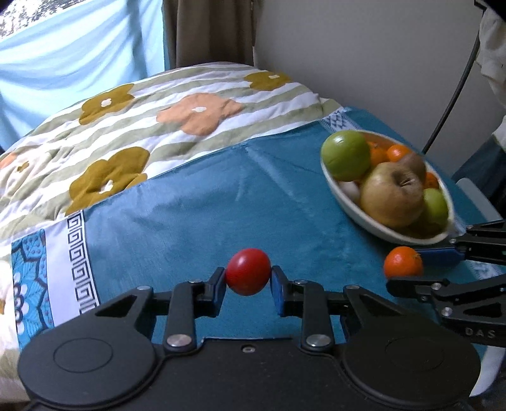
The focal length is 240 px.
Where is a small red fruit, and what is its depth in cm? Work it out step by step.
Location: (248, 270)
Edge pixels: (233, 291), (263, 251)
Apparent span = sqrt((263 - 233)^2 + (291 - 251)^2) = 50 px
True span ≈ 3.1 cm
Depth = focal length * true span / apparent span = 240 * 3.1 / 50 = 14.9 cm
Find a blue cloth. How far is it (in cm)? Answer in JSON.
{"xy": [97, 46], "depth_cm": 84.8}
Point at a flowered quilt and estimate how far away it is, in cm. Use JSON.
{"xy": [114, 140], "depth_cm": 63.8}
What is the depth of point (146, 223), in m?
0.241
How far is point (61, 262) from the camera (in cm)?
20.2
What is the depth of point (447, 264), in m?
0.144
